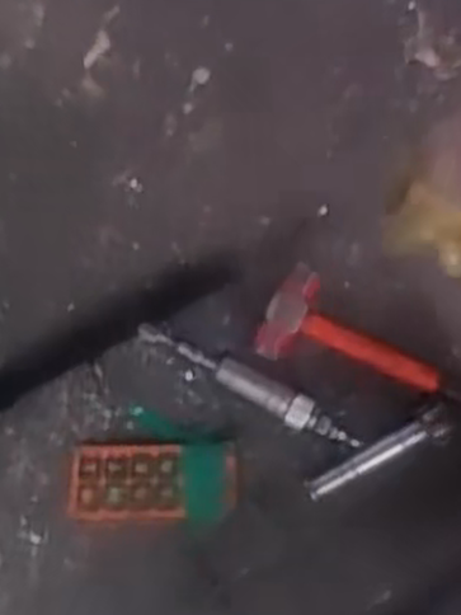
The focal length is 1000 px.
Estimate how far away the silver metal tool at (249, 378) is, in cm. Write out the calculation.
Edges: (138, 330), (363, 445)
Actual span across the view: about 24.9 cm
Span in the image = sqrt((363 - 138)^2 + (445 - 330)^2) = 253 px
Distance = focal length * actual span / span in the image = 1000 * 24.9 / 253 = 98.4 cm
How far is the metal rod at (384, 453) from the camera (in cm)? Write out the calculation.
Edges: (305, 487), (447, 416)
Actual span across the view: about 15.3 cm
Span in the image = sqrt((447 - 305)^2 + (487 - 416)^2) = 159 px
Distance = focal length * actual span / span in the image = 1000 * 15.3 / 159 = 96.2 cm
